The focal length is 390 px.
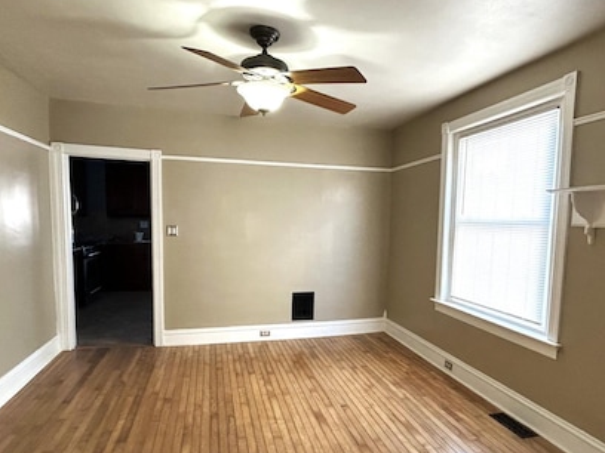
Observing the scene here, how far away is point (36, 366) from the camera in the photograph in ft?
11.3

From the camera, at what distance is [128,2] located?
7.18 feet

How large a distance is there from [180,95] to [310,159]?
1.58 metres

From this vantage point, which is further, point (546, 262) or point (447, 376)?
point (447, 376)

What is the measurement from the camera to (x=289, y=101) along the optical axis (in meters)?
3.79

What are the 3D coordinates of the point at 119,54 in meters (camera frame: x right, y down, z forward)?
(-1.27, -1.19, 2.87)

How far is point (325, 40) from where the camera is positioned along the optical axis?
258 centimetres

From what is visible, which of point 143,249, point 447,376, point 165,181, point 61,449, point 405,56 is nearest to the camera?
point 61,449

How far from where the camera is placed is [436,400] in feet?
9.66

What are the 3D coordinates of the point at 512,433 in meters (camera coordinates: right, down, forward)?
(1.44, 1.42, 2.47)

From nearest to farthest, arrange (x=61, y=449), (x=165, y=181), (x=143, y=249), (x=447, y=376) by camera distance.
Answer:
(x=61, y=449)
(x=447, y=376)
(x=165, y=181)
(x=143, y=249)

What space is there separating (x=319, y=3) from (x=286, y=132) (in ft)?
7.99

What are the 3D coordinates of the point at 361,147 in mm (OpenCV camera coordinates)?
(731, -945, 4765)

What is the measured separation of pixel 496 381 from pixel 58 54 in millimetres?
4046

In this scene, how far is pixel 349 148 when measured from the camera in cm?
473

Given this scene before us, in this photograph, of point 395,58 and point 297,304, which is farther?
point 297,304

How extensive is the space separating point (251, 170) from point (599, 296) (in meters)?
3.42

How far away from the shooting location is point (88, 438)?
7.97 ft

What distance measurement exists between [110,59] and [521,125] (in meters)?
3.07

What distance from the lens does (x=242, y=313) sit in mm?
4463

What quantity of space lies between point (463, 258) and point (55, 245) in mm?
3934

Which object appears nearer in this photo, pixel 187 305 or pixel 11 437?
pixel 11 437

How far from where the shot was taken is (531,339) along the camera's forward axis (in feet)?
8.34
